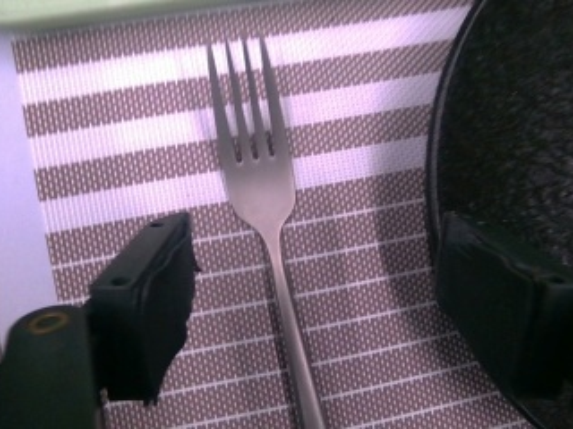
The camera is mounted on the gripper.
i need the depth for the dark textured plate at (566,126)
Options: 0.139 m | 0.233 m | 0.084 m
0.139 m
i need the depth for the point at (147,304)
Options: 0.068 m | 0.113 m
0.068 m
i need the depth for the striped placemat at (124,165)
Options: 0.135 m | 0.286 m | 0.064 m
0.135 m
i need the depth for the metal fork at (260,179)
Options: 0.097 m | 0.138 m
0.138 m
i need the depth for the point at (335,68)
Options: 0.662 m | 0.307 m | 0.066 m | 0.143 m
0.143 m
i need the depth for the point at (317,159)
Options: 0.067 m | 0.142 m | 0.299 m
0.142 m
